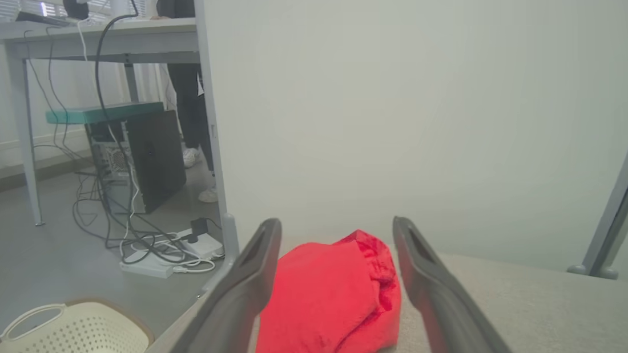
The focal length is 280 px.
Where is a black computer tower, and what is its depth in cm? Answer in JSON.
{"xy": [146, 133], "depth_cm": 133.9}
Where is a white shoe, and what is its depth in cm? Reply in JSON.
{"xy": [207, 197], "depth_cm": 156.2}
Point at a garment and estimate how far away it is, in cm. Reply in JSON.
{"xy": [329, 317], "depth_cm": 24.6}
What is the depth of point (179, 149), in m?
1.711
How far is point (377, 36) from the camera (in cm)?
58.9
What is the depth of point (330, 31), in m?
0.605
